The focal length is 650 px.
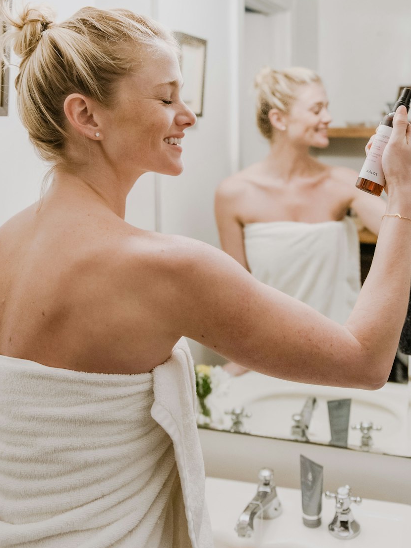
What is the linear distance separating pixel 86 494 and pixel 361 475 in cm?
83

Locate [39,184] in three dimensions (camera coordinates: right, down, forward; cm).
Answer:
(-36, -19, 140)

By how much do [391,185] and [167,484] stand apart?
53cm

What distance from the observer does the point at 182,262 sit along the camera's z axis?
768 millimetres

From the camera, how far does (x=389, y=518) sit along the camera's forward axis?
1361 millimetres

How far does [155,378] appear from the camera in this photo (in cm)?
83

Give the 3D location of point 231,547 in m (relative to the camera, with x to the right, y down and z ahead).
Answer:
(0.05, 0.56, 1.35)

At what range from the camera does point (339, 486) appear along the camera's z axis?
4.85 ft

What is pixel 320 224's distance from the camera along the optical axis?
1.39 metres

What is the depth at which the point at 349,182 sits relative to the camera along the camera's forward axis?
4.45 feet

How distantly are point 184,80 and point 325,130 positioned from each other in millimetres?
351

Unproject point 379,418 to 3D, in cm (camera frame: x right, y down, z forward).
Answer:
(38, 31, 141)

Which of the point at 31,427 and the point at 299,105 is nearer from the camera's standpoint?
the point at 31,427

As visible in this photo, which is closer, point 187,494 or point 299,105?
point 187,494

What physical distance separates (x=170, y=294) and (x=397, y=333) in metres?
0.31

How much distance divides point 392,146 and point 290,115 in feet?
1.64

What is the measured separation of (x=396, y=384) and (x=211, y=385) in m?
0.42

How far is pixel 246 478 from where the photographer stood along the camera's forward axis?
1569 mm

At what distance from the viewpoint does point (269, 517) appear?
54.7 inches

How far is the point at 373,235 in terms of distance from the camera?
53.2 inches

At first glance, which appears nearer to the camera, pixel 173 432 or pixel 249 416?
pixel 173 432
